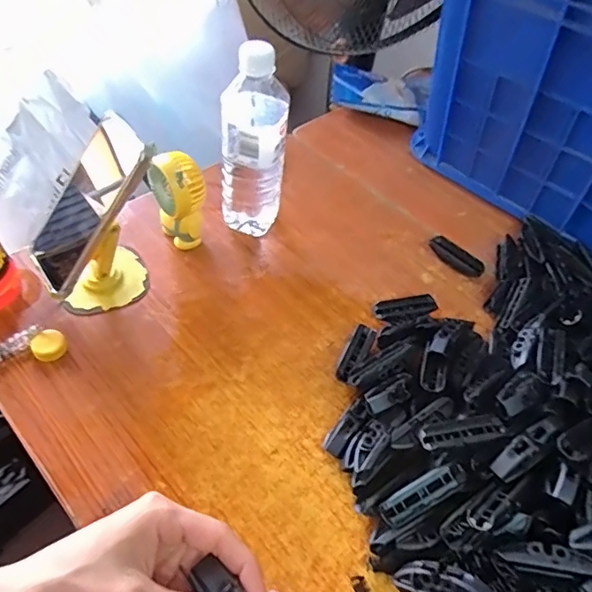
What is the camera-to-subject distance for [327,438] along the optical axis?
452 mm

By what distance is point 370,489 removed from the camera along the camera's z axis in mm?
417

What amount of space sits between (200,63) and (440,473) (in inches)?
36.58

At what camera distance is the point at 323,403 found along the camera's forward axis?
48.1 centimetres

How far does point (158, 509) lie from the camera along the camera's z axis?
0.266 metres

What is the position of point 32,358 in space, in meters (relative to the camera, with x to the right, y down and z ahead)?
(-0.249, 0.059, 0.480)

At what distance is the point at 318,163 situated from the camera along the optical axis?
2.342 ft

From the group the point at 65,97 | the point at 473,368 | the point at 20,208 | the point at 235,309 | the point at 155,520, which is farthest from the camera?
the point at 65,97

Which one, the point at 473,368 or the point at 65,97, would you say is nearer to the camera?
the point at 473,368

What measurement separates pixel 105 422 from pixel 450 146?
548mm

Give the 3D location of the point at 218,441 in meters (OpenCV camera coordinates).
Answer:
(-0.068, 0.128, 0.447)

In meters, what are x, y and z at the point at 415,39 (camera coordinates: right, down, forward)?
(0.205, -0.439, 0.868)

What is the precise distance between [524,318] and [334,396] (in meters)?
0.219

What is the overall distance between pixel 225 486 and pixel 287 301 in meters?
0.210

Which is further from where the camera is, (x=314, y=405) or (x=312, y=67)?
(x=312, y=67)

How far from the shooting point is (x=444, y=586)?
35.2cm

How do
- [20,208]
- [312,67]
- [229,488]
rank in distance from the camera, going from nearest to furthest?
1. [229,488]
2. [20,208]
3. [312,67]

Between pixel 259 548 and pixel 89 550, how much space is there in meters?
0.180

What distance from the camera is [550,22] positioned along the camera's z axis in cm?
48.5

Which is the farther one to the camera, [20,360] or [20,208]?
[20,208]

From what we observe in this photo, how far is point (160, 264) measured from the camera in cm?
57.0

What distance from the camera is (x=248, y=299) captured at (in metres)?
0.552

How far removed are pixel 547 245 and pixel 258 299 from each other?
0.367 m
